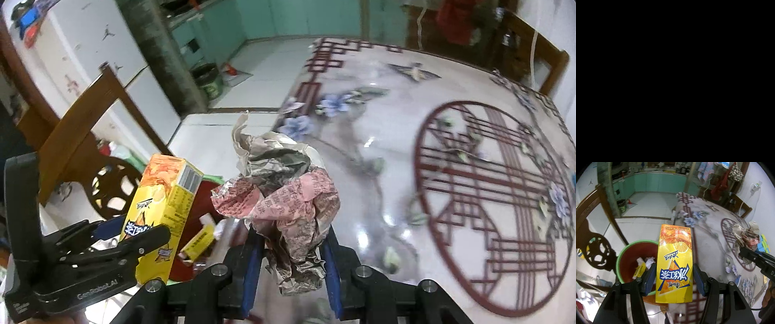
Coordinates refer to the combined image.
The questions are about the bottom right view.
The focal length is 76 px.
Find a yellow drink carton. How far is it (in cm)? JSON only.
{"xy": [674, 264], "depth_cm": 11.1}
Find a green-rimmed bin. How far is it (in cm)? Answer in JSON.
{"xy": [625, 251], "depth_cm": 29.6}
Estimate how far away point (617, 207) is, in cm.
105.9
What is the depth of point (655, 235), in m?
1.154
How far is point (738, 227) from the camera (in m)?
0.117
